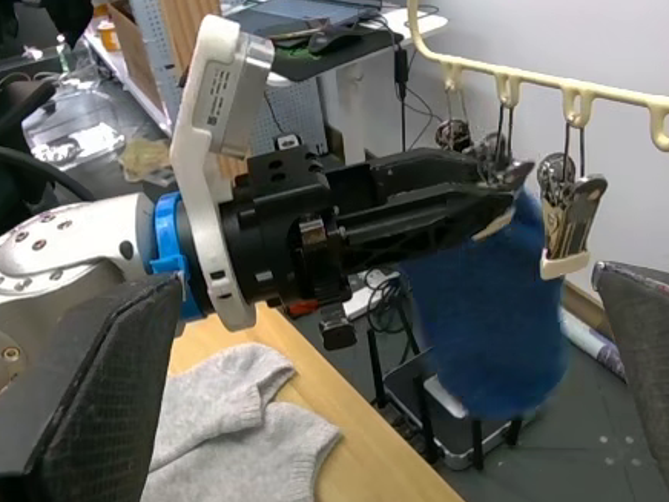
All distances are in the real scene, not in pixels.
spatial distance pixel [411, 169] to pixel [588, 92]: 3.0 inches
camera range to pixel [198, 208]: 8.5 inches
camera proximity pixel [659, 462] vs pixel [315, 490]: Pixel [659, 462]
depth of pixel [413, 223]: 9.2 inches
viewer distance to pixel [244, 114]: 8.2 inches
depth of pixel [588, 92]: 8.7 inches
camera depth of pixel [411, 169]: 10.1 inches
